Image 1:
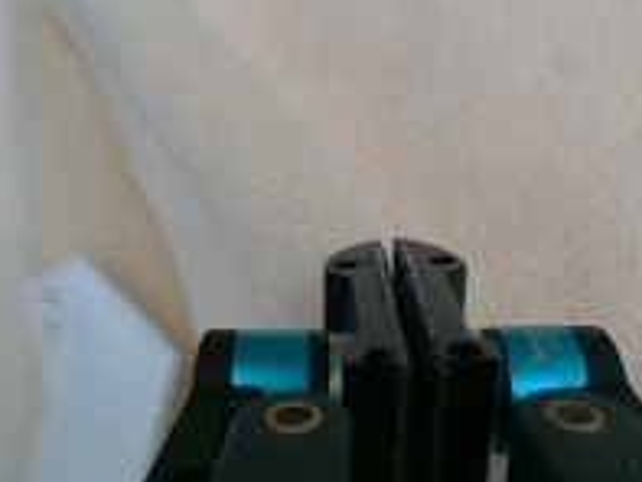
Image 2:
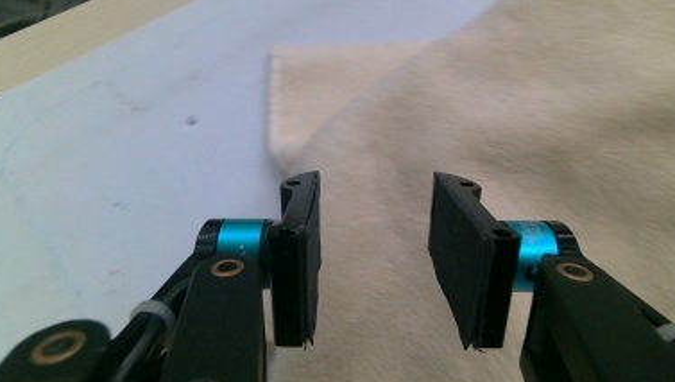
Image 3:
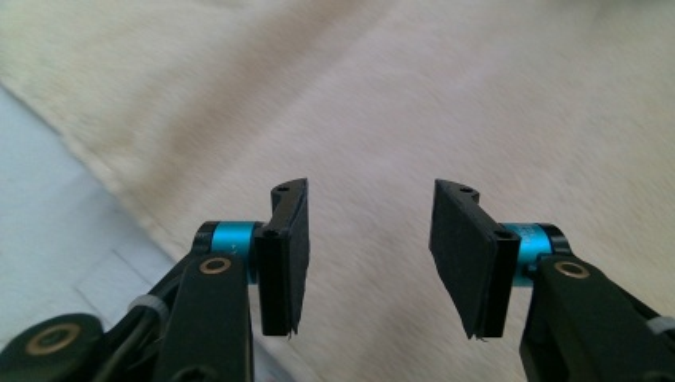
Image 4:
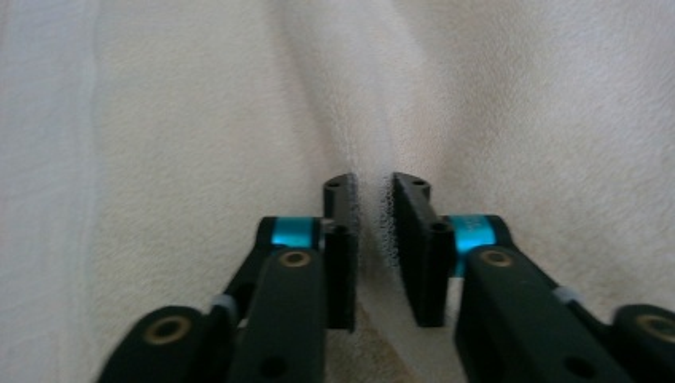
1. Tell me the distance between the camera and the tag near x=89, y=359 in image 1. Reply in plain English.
It's 14.6 cm away.
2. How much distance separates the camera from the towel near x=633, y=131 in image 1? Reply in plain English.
Depth: 17.2 cm.
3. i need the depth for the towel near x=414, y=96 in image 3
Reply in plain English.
Roughly 20.0 cm from the viewpoint.
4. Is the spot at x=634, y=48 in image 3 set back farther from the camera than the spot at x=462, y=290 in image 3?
Yes
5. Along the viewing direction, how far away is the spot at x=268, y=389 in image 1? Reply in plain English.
Its depth is about 8.6 cm.
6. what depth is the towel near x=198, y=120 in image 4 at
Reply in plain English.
16.6 cm from the camera.
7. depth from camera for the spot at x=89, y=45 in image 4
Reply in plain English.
That's 18.2 cm.
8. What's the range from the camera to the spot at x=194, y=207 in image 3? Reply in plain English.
The spot at x=194, y=207 in image 3 sits about 16.2 cm away.
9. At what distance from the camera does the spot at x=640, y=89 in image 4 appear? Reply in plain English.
14.0 cm or so.
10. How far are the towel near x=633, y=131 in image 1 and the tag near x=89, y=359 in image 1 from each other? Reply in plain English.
~13.6 cm
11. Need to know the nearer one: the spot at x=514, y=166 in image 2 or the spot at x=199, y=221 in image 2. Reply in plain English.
Pretty sure it's the spot at x=514, y=166 in image 2.
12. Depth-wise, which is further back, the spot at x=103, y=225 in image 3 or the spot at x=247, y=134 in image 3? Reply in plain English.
The spot at x=247, y=134 in image 3 is the more distant one.
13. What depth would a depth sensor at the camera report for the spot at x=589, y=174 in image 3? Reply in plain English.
I'd say 16.8 cm.
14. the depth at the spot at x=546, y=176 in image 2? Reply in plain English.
Around 16.0 cm.
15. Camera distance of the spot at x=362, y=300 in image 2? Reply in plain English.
It's about 16.3 cm away.
